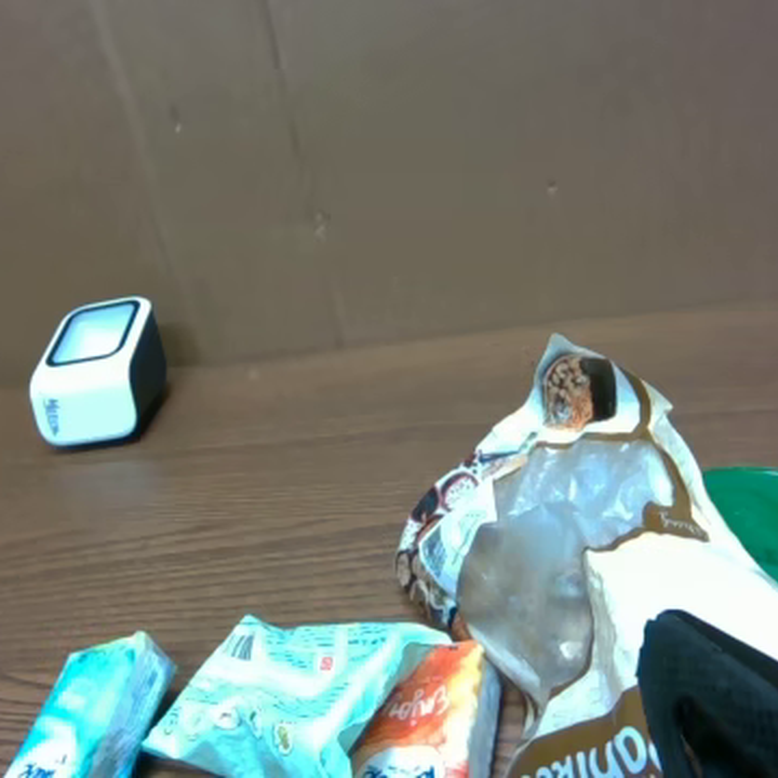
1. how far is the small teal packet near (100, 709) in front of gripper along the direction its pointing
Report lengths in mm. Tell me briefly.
Still 132 mm.
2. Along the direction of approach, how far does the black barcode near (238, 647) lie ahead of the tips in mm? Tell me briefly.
The black barcode near (238, 647) is 166 mm ahead.
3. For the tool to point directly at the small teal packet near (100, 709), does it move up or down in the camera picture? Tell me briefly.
Shift down, then it points at the small teal packet near (100, 709).
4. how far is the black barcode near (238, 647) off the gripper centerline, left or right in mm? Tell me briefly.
I'd say 32 mm to the left.
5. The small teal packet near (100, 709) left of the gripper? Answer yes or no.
Yes
